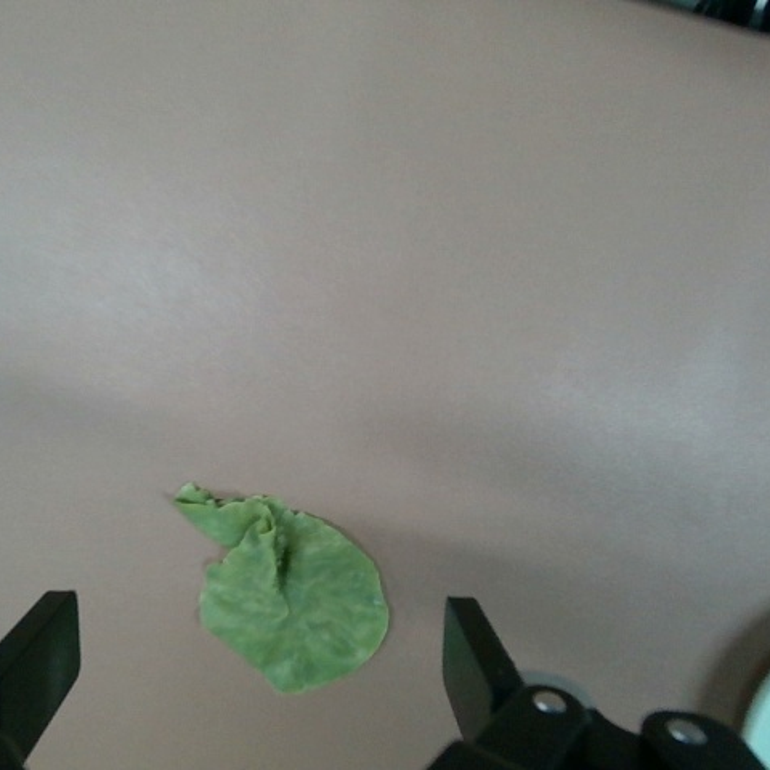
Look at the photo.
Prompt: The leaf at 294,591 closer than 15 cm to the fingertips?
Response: No.

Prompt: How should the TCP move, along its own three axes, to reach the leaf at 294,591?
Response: Right: 0.5 cm, then down: 7.6 cm, then forward: 20.5 cm.

